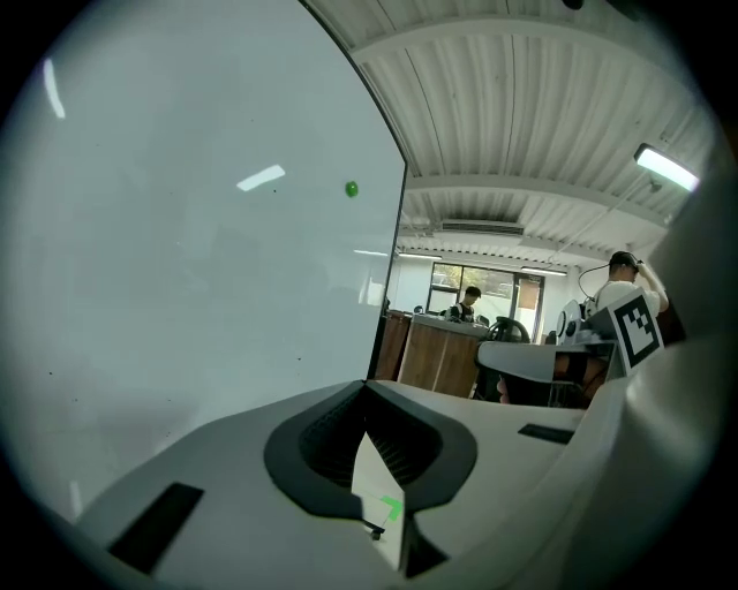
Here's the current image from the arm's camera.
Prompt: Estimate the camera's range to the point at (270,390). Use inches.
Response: approximately 8.9 inches

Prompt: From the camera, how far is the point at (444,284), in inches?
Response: approximately 186.8 inches

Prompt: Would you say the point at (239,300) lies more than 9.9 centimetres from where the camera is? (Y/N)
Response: Y

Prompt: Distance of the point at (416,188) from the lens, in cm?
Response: approximately 214.8 centimetres

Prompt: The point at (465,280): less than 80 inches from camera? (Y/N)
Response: N

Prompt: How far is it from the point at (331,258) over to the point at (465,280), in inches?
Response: approximately 202.6 inches

